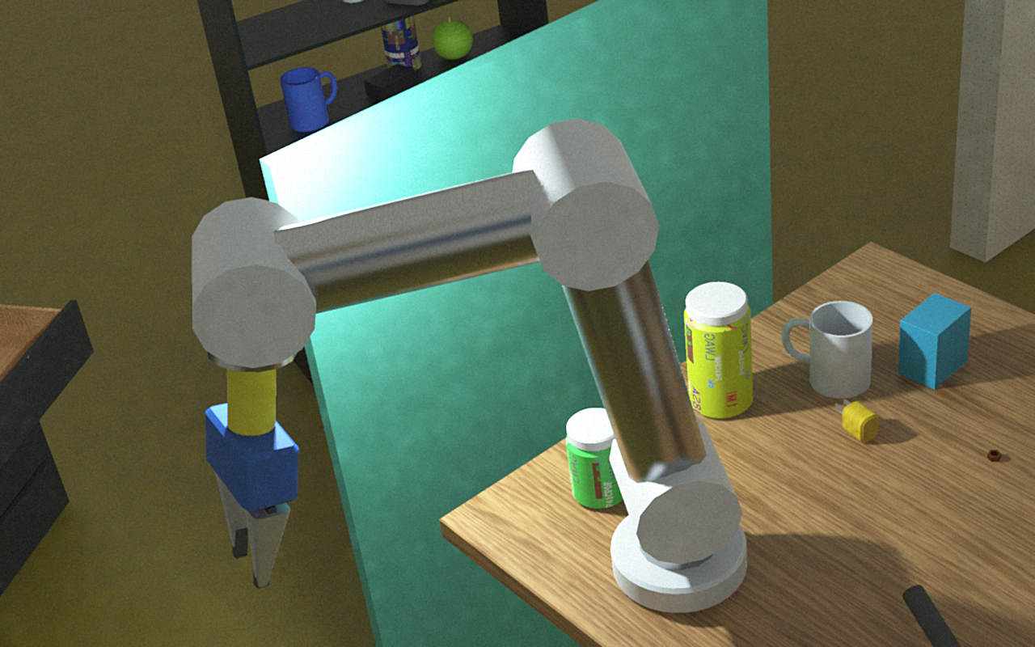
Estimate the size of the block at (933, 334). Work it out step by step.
Physical span ~ 10.9 cm
Edges: (930, 386), (937, 294)
Span in the image = sqrt((937 - 930)**2 + (386 - 294)**2) = 92 px
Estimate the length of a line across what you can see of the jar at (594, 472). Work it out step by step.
Physical span ~ 11.0 cm
Edges: (585, 410), (599, 507)
Span in the image = sqrt((599 - 585)**2 + (507 - 410)**2) = 98 px
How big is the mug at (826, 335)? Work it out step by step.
Physical span ~ 10.9 cm
Edges: (826, 303), (826, 395)
Span in the image = 395 - 303 = 92 px
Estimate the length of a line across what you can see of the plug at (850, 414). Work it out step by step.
Physical span ~ 5.7 cm
Edges: (836, 404), (876, 434)
Span in the image = sqrt((876 - 836)**2 + (434 - 404)**2) = 50 px
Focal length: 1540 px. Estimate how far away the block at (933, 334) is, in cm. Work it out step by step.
Distance from the camera = focal length * physical span / span in the image = 1540 * 10.9 / 92 = 182.5 cm
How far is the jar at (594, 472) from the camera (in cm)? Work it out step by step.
Distance from the camera = focal length * physical span / span in the image = 1540 * 11.0 / 98 = 172.9 cm
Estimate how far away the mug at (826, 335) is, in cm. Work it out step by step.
Distance from the camera = focal length * physical span / span in the image = 1540 * 10.9 / 92 = 182.5 cm
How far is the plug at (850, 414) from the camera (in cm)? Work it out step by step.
Distance from the camera = focal length * physical span / span in the image = 1540 * 5.7 / 50 = 175.6 cm
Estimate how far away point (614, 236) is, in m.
1.307
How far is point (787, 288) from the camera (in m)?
3.200
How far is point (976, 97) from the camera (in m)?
3.010
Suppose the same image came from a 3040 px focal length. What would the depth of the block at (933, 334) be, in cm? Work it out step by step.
Distance from the camera = focal length * physical span / span in the image = 3040 * 10.9 / 92 = 360.2 cm
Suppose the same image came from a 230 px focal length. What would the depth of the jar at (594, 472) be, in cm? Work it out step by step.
Distance from the camera = focal length * physical span / span in the image = 230 * 11.0 / 98 = 25.8 cm
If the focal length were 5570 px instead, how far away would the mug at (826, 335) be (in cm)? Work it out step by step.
Distance from the camera = focal length * physical span / span in the image = 5570 * 10.9 / 92 = 659.9 cm
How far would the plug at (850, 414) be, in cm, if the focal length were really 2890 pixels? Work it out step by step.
Distance from the camera = focal length * physical span / span in the image = 2890 * 5.7 / 50 = 329.5 cm
